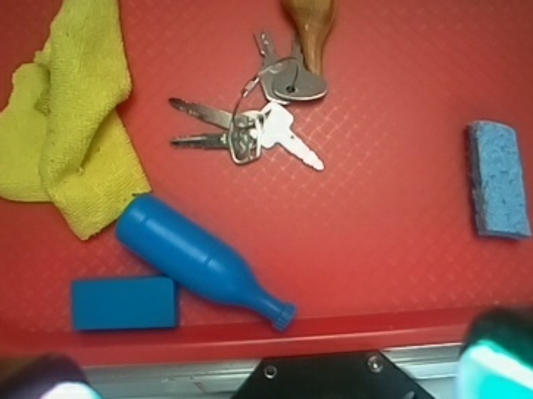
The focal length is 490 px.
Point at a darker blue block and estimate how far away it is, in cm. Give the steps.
Pixel: (122, 304)
Edge pixels: (73, 306), (178, 301)
Size in pixels = sqrt((178 - 73)**2 + (306 - 301)**2) = 105 px
Physical size ~ 6.5 cm
Depth = focal length * physical size / size in pixels = 490 * 6.5 / 105 = 30.3 cm
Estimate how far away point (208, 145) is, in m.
0.325
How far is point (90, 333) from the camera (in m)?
0.304
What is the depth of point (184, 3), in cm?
33.4
